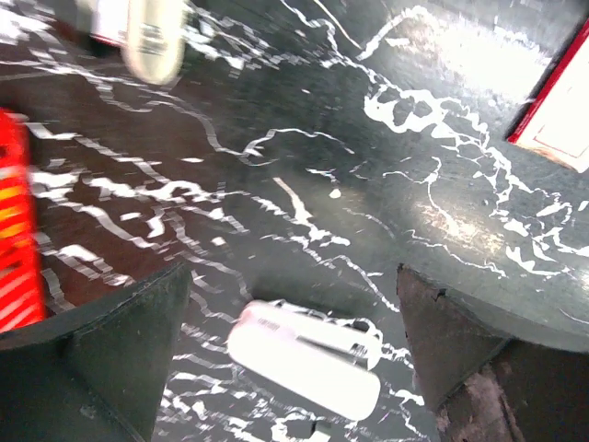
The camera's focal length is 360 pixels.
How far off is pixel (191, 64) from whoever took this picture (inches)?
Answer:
8.3
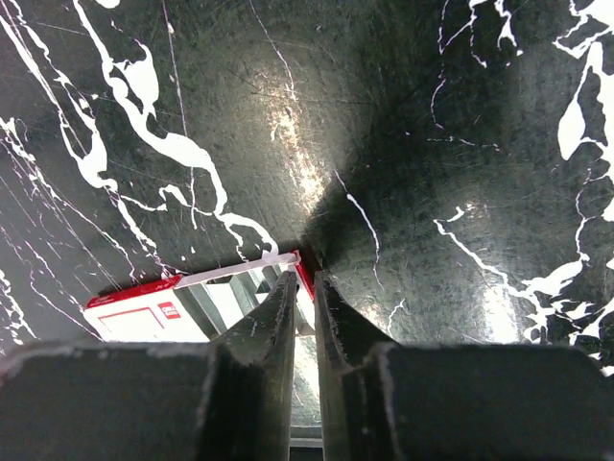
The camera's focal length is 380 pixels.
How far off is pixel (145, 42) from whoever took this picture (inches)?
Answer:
4.9
